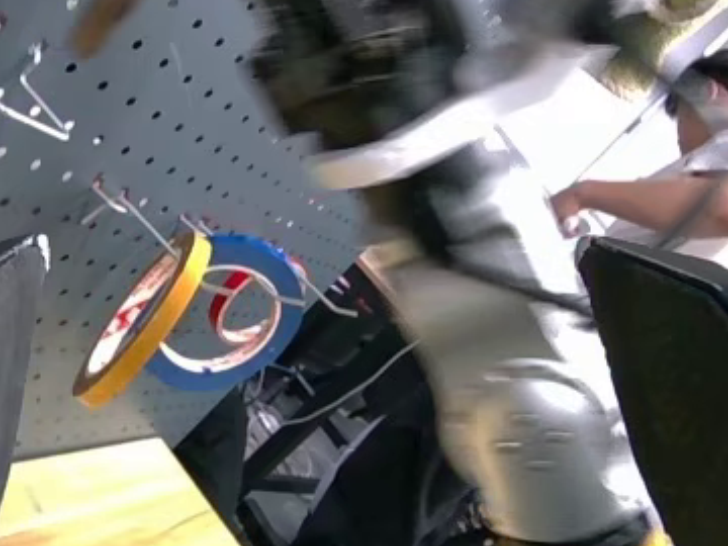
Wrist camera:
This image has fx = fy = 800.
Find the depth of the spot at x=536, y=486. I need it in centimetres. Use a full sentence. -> The camera's distance to the spot at x=536, y=486 comes out to 27.1cm.
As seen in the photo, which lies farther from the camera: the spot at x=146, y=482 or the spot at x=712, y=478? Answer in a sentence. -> Seen from the camera, of the spot at x=146, y=482 and the spot at x=712, y=478 the further one is the spot at x=146, y=482.
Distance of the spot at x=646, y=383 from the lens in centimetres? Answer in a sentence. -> The range from the camera to the spot at x=646, y=383 is 10.0cm.
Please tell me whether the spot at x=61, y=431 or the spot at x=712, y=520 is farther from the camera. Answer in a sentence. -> Of the spot at x=61, y=431 and the spot at x=712, y=520, the more distant from the viewpoint is the spot at x=61, y=431.
